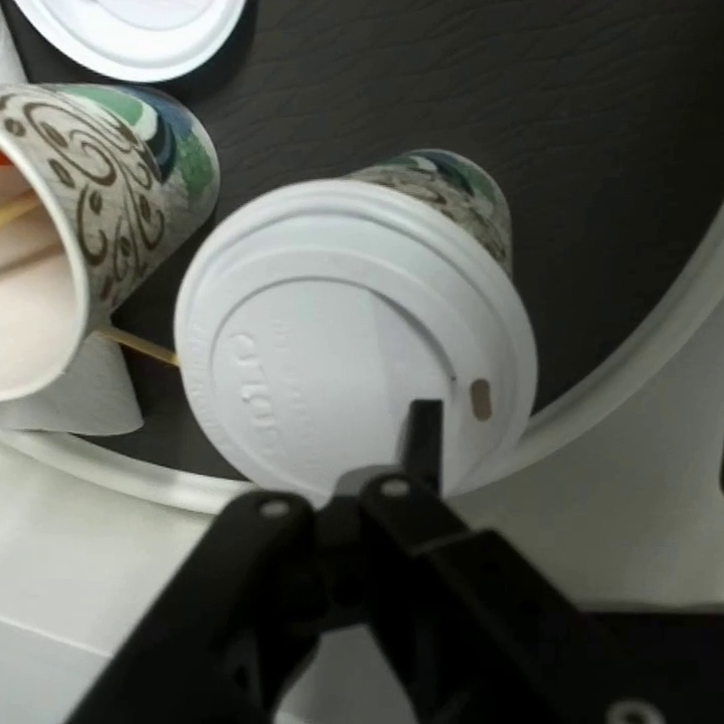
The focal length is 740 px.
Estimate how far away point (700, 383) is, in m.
0.308
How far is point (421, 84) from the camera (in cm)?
26.0
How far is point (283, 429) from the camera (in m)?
0.181
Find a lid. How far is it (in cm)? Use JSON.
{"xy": [331, 333], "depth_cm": 16.6}
